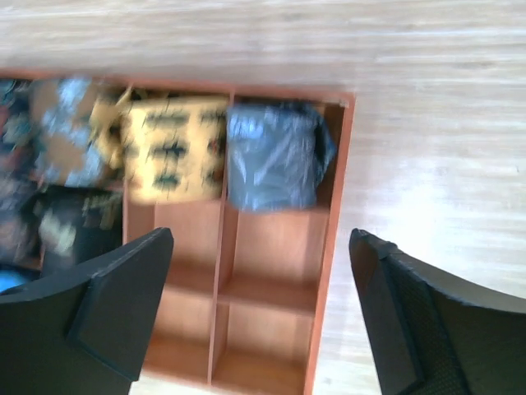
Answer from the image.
**Question:** How far past the fingertips, in the pointing direction, is the fabric located at (173,136)?
**Answer:** 8.6 cm

**Question:** Work out how far left or right the fabric located at (173,136) is from the claw.
**Answer:** 5.9 cm left

